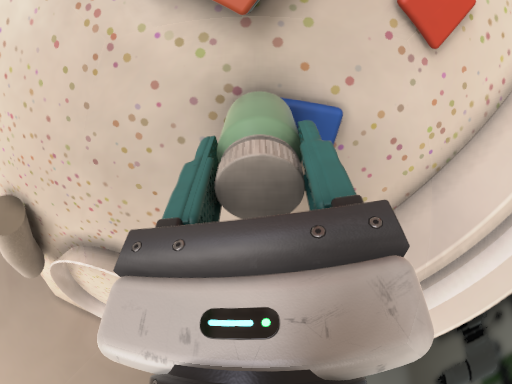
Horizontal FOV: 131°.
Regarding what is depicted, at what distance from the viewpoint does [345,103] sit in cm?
18.1

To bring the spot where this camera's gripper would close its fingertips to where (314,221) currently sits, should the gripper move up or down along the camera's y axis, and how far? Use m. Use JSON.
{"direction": "down", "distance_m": 0.040}

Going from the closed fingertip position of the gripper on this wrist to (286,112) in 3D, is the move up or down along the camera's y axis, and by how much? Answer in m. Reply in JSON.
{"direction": "up", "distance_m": 0.023}

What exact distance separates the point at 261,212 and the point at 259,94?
8.9 cm

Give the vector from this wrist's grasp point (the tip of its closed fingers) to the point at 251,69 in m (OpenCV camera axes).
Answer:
(-0.006, -0.069, 0.014)

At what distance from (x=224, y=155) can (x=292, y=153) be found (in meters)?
0.037

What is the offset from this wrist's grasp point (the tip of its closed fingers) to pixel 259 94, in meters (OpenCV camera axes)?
(0.000, -0.041, 0.006)

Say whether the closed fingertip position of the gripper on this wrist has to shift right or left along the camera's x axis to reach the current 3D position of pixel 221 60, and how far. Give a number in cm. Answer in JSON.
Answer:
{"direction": "left", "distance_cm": 3.0}

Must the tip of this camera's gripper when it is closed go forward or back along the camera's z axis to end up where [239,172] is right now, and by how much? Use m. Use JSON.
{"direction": "back", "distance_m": 0.043}

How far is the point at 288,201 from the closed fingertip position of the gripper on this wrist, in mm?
50

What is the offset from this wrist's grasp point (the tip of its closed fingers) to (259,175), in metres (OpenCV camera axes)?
(-0.001, 0.024, -0.042)

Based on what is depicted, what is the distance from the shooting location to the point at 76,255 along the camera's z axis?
32.2 centimetres

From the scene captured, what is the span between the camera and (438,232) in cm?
19.7

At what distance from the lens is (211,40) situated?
0.147 m

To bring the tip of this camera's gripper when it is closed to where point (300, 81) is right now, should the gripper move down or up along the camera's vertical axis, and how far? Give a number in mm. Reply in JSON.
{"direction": "up", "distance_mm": 61}

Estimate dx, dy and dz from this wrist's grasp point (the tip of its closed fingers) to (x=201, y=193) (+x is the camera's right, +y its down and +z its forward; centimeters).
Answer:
(-2.8, 3.2, -4.7)

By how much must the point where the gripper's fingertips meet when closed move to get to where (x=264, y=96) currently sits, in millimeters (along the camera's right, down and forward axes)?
(4, -38, 3)

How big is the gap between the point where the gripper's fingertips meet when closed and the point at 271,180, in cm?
4.8

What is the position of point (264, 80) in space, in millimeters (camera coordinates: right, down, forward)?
(7, -93, 171)
